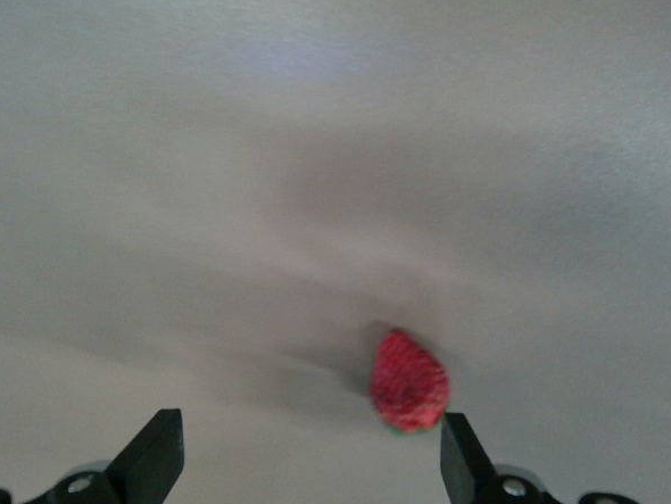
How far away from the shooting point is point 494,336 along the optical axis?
0.177 metres

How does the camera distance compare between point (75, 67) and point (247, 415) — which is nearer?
point (75, 67)

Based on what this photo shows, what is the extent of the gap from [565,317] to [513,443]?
0.066 meters

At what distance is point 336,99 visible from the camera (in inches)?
5.87

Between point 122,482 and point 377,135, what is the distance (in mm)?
128

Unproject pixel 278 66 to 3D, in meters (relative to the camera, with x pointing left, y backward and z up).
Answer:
(0.019, -0.147, 0.061)

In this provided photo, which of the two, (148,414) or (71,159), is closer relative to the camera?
(71,159)

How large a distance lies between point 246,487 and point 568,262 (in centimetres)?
18.1

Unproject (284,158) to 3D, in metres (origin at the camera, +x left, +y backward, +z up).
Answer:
(0.018, -0.158, 0.033)

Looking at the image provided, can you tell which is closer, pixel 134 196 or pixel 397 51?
pixel 397 51

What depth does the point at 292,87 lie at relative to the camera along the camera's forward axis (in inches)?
5.85

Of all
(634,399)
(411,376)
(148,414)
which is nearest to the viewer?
(411,376)

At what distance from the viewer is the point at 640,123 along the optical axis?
0.474ft

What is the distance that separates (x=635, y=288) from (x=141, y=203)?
7.53 inches

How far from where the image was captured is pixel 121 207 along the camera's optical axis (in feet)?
0.552

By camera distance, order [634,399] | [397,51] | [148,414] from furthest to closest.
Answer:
[148,414]
[634,399]
[397,51]

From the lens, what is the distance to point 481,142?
0.494ft

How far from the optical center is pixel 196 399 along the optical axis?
0.651ft

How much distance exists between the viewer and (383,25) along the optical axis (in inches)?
5.51

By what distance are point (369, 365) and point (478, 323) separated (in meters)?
0.049

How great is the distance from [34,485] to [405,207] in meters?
0.234

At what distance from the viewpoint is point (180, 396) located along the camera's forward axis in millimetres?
198

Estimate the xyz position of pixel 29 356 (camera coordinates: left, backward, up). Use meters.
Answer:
(0.136, -0.196, -0.047)
